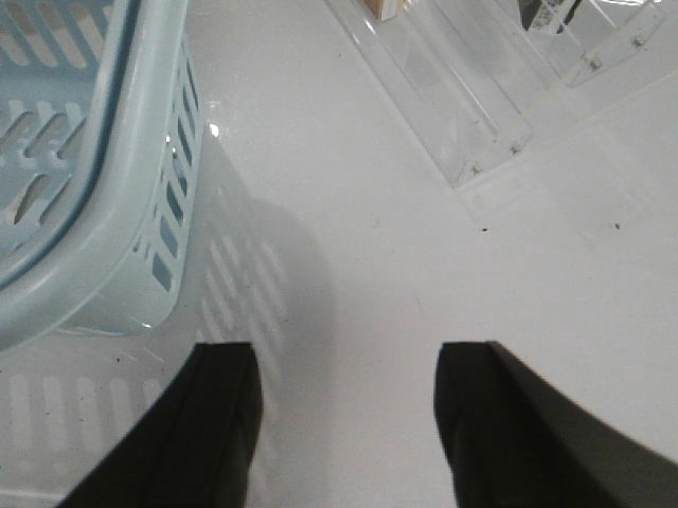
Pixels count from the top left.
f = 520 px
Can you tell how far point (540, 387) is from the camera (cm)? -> The camera is 9.2cm from point (540, 387).
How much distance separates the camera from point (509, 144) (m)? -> It's about 0.359m away.
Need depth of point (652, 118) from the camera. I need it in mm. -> It's about 377mm away.
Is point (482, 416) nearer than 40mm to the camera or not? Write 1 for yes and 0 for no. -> 0
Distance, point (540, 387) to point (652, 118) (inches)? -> Estimated: 14.2in.
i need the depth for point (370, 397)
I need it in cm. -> Approximately 31.0cm.
